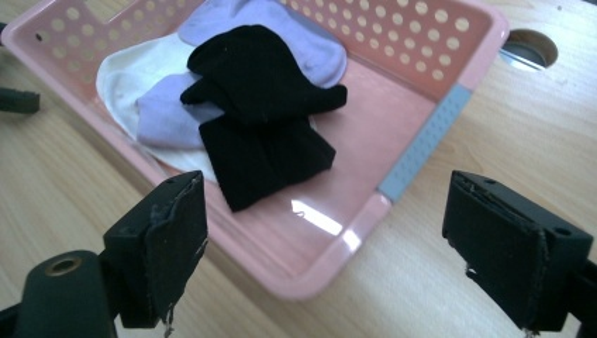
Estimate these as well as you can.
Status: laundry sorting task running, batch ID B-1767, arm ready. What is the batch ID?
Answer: The batch ID is B-1767.
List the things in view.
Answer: Basket, socks, table, gripper jaws
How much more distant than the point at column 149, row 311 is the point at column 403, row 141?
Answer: 179 millimeters
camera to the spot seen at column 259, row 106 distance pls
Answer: 234 millimeters
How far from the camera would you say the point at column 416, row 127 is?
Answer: 249 millimeters
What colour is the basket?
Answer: The basket is pink.
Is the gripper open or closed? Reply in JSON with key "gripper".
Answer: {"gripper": "open"}
